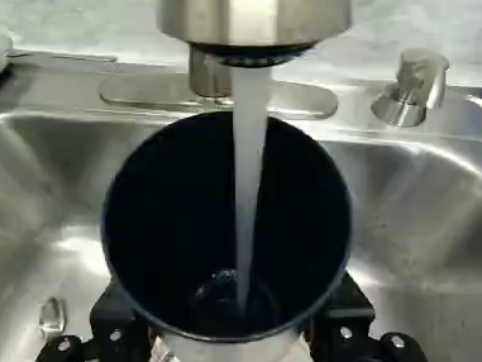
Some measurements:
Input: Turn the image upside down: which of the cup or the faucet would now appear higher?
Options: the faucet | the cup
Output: the cup
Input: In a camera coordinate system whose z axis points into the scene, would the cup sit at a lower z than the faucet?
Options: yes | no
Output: yes
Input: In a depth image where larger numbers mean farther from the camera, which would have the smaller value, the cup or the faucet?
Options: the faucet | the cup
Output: the cup
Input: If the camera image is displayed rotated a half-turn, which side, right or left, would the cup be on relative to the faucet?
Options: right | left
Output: right
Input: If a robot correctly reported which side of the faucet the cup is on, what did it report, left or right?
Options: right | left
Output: left
